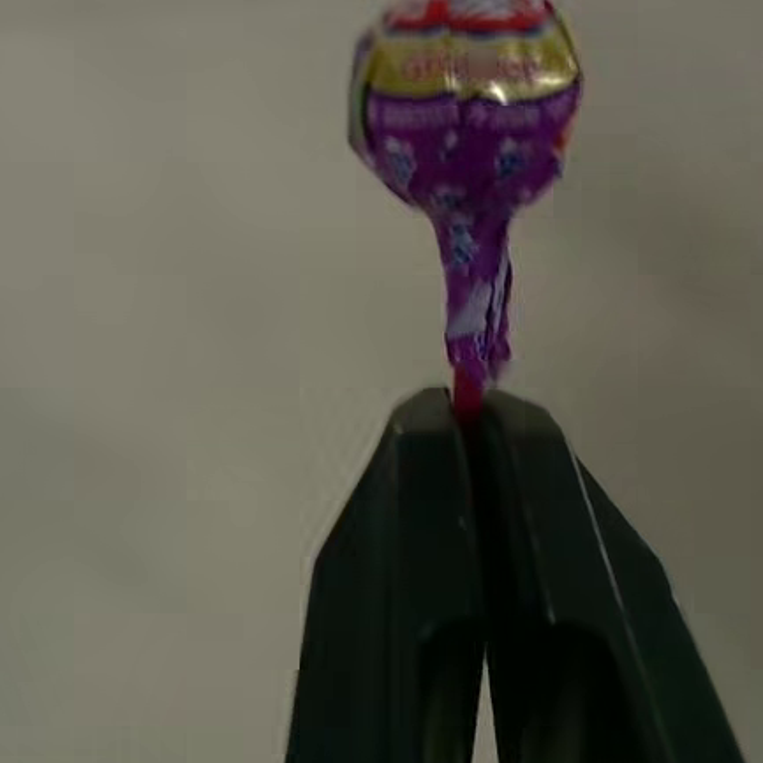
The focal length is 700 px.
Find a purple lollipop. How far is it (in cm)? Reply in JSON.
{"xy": [467, 88], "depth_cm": 8.3}
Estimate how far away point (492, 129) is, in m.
0.084
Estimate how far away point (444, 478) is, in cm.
7.0
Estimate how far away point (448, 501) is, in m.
0.068
